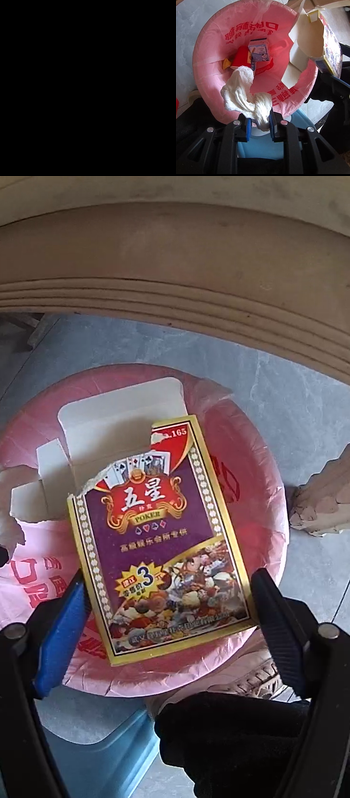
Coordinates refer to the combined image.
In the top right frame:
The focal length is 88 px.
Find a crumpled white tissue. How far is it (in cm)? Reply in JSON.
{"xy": [240, 93], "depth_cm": 9.1}
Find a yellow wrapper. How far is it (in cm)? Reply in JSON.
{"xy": [226, 63], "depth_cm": 27.6}
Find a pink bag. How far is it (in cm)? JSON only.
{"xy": [215, 50], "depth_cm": 16.2}
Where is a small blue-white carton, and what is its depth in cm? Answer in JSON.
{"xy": [259, 50], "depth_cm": 28.9}
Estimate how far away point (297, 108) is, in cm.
19.0
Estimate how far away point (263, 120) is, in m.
0.086
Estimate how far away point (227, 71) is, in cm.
30.2
